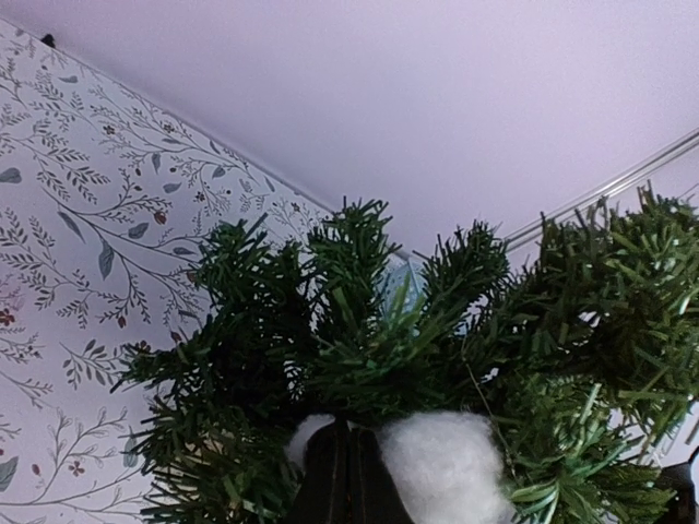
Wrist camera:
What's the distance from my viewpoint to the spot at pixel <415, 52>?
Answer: Somewhere near 46 cm.
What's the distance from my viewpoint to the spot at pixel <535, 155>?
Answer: Somewhere near 65 cm.
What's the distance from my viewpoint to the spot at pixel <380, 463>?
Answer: Somewhere near 7 cm.
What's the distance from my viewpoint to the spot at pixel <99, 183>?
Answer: Somewhere near 32 cm.
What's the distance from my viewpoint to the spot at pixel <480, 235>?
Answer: Somewhere near 20 cm.
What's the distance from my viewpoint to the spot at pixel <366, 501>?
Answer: Somewhere near 6 cm.
